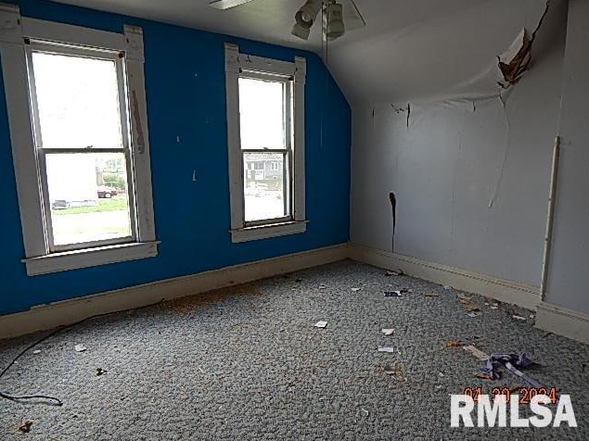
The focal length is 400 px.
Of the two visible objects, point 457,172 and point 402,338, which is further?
point 457,172

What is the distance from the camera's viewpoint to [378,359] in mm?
2507

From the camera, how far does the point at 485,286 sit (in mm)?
3566

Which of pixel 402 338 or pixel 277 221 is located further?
pixel 277 221

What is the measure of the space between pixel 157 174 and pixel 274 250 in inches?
57.5

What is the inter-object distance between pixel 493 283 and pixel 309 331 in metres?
1.76

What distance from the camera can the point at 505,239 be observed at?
3406mm

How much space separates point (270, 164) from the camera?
13.5ft

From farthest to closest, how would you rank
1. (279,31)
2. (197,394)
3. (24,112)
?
(279,31), (24,112), (197,394)

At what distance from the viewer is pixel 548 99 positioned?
3.02 meters

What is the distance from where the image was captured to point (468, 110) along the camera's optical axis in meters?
3.56

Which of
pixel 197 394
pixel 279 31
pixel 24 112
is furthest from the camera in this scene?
pixel 279 31

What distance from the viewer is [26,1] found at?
2.66 metres

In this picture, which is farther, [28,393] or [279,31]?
[279,31]

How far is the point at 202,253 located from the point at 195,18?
1.97 m

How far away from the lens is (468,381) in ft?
7.40

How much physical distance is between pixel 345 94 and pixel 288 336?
2.85 metres

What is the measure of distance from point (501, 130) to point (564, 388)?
2.05 meters

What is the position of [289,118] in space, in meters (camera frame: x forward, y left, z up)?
(4.12, 0.05, 1.05)

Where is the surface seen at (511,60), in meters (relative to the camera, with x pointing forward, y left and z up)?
(2.99, -1.62, 1.20)

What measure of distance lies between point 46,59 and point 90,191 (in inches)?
37.9

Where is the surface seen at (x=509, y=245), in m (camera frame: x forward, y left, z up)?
(3.39, -1.82, -0.22)

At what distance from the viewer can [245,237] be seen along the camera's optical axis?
13.0 feet
